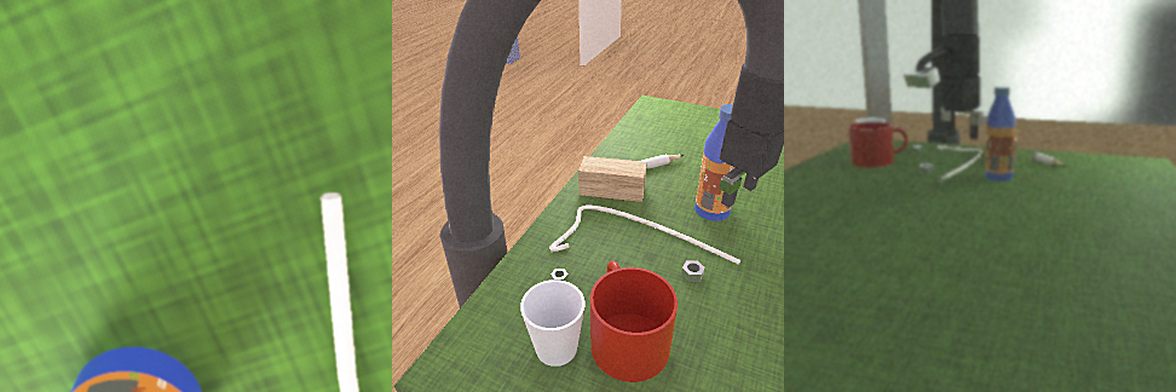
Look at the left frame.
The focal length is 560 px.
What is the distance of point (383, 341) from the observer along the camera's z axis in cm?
21.4

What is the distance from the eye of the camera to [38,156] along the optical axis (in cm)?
19.9

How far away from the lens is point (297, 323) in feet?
0.704

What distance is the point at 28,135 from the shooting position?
19.6 cm
